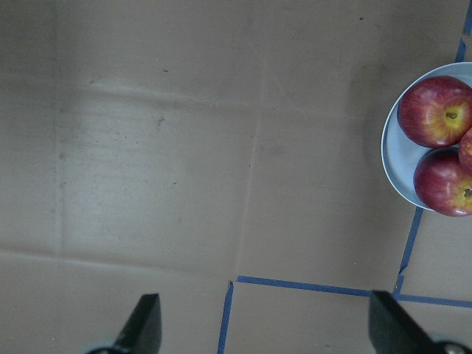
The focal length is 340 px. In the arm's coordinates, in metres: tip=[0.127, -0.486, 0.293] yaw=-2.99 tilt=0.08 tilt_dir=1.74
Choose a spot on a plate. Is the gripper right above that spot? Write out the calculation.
Plate: pixel (402, 154)
Going straight down, the gripper lands at: (247, 181)
Error right in the picture ≈ 0.197 m
Error up in the picture ≈ 0.031 m
Picture right, in the arm's axes = (cos(yaw), sin(yaw)) = (cos(-2.99), sin(-2.99)) = (-0.989, -0.151)
Picture up, in the arm's axes = (-sin(yaw), cos(yaw)) = (0.151, -0.989)
Move = error right × picture right + error up × picture up = 0.197 × (-0.989, -0.151) + 0.031 × (0.151, -0.989) = (-0.190, -0.060) m
Goal = tip + move = (0.127, -0.486) + (-0.190, -0.060) = (-0.063, -0.546) m
Length of the move = √((-0.190)² + (-0.060)²) = 0.199 m
Lined up (within 0.02 m)? 0.199 ≥ 0.02, so no
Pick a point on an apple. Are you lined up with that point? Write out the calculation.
Apple: pixel (435, 110)
Going straight down, the gripper lands at: (247, 181)
Error right in the picture ≈ 0.196 m
Error up in the picture ≈ 0.085 m
Picture right, in the arm's axes = (cos(yaw), sin(yaw)) = (cos(-2.99), sin(-2.99)) = (-0.989, -0.151)
Picture up, in the arm's axes = (-sin(yaw), cos(yaw)) = (0.151, -0.989)
Move = error right × picture right + error up × picture up = 0.196 × (-0.989, -0.151) + 0.085 × (0.151, -0.989) = (-0.181, -0.114) m
Goal = tip + move = (0.127, -0.486) + (-0.181, -0.114) = (-0.054, -0.600) m
Length of the move = √((-0.181)² + (-0.114)²) = 0.214 m
Lined up (within 0.02 m)? 0.214 ≥ 0.02, so no
